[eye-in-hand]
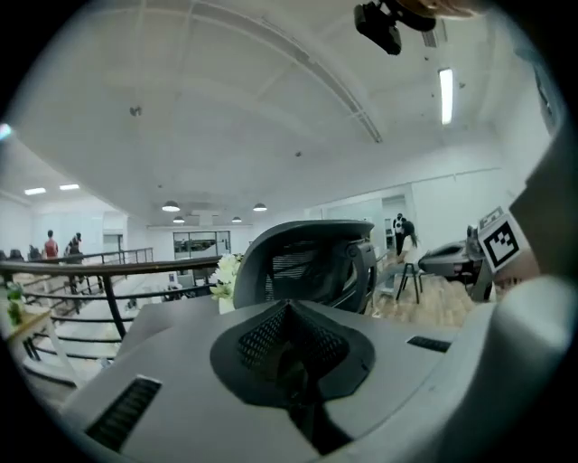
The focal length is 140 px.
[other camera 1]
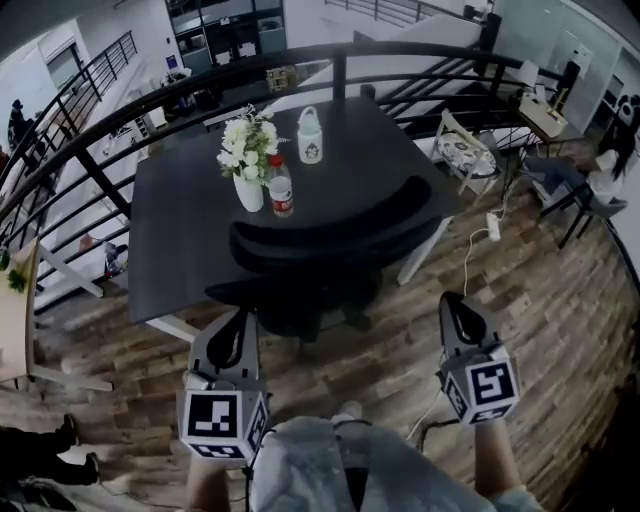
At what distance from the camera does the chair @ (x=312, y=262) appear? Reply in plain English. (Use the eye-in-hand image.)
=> 0.22 m or so.
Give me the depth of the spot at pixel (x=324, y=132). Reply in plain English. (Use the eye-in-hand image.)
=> Around 2.59 m.
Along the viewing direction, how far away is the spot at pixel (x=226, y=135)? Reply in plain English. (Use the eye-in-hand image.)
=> Estimated at 2.31 m.
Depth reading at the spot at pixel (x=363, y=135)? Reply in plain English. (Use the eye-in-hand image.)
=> It's 2.62 m away.
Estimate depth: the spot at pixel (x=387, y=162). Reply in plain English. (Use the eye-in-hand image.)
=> That's 2.55 m.
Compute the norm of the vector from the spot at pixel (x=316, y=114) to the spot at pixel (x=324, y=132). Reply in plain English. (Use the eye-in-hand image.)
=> Estimated: 0.54 m.
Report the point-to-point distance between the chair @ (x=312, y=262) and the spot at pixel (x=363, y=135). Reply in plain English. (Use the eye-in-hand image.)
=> I get 3.79 m.
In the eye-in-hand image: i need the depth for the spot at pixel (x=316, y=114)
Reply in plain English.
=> Roughly 2.13 m.
